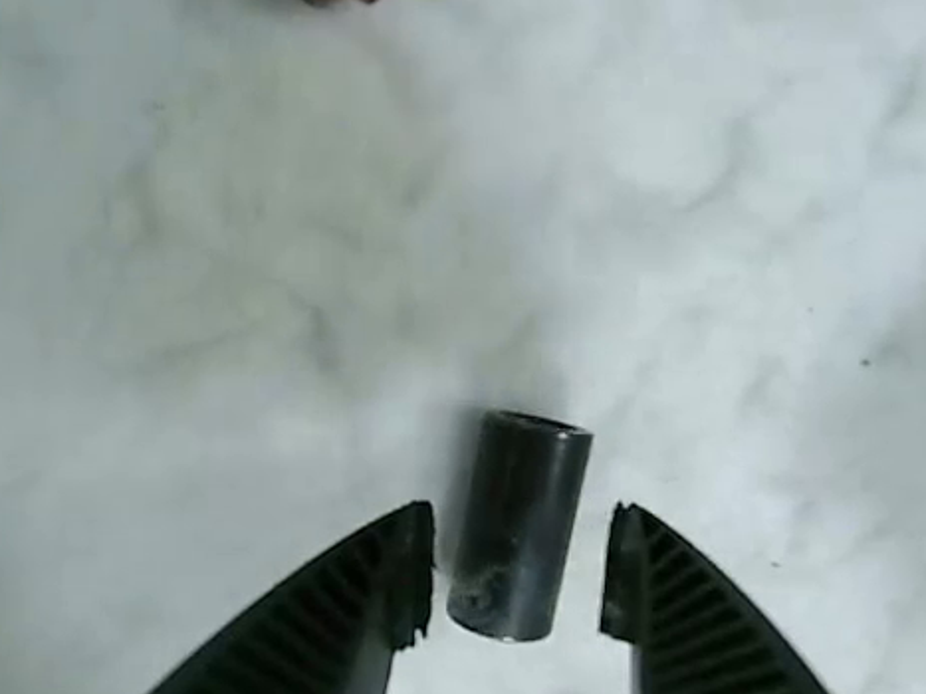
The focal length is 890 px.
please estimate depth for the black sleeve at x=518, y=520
The black sleeve at x=518, y=520 sits about 13.6 cm away.

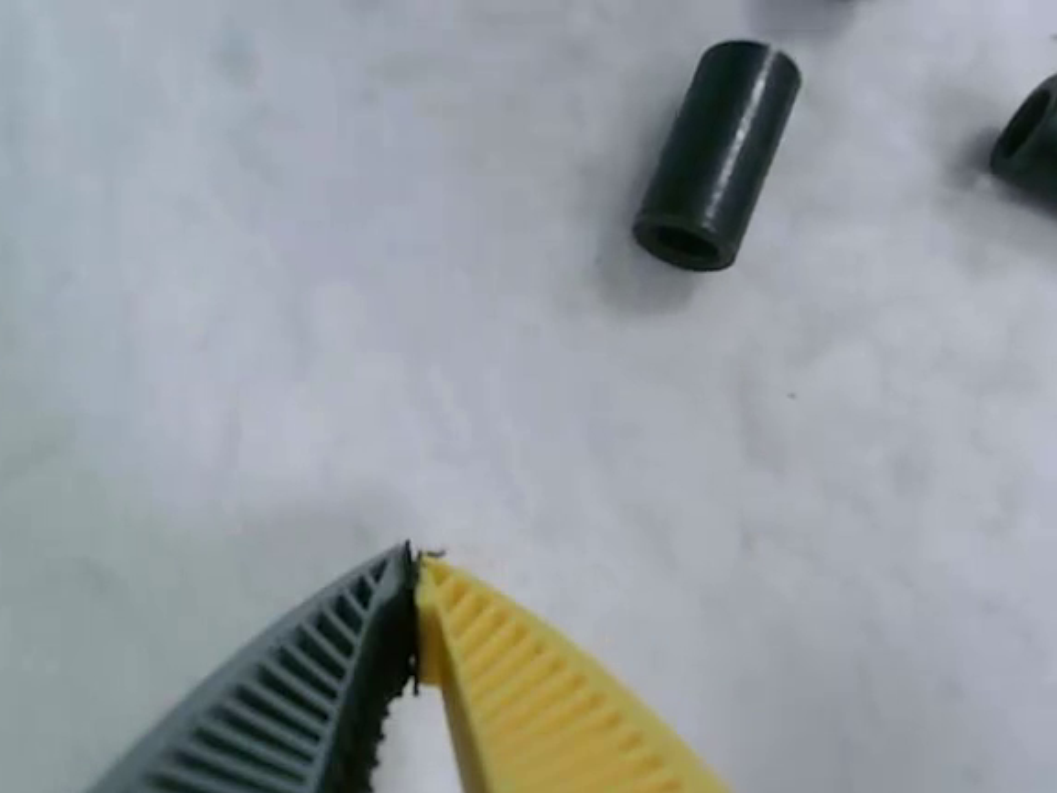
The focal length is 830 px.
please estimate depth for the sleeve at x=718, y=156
The sleeve at x=718, y=156 sits about 13.3 cm away.

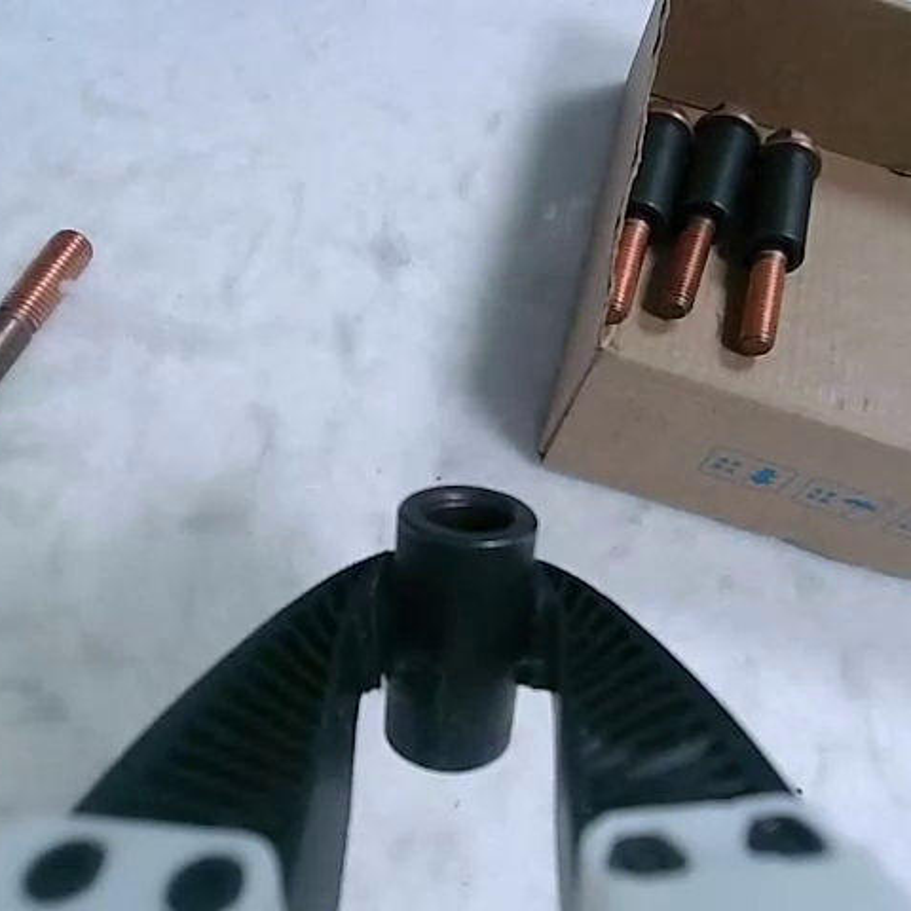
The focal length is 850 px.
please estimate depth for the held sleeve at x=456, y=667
The held sleeve at x=456, y=667 sits about 11.9 cm away.

